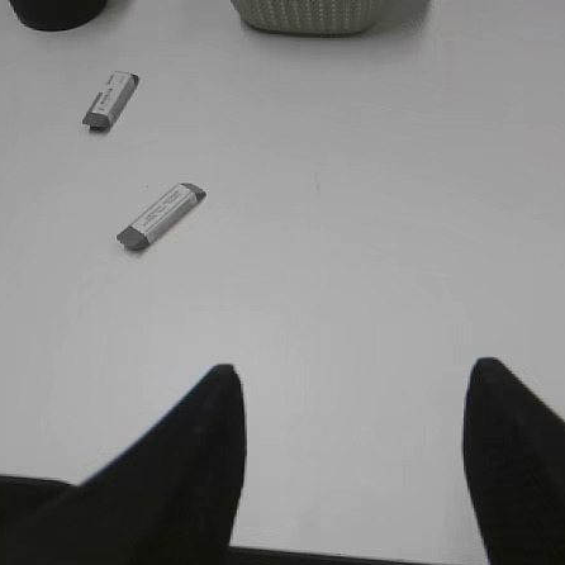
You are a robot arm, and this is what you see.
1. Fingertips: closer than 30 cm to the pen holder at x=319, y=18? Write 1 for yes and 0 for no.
0
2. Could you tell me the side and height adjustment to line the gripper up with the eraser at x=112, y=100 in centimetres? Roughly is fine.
left 17 cm; up 0 cm
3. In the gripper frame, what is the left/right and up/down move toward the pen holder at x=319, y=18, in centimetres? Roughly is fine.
left 2 cm; up 6 cm
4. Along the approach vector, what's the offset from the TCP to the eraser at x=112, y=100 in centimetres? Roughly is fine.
roughly 38 cm
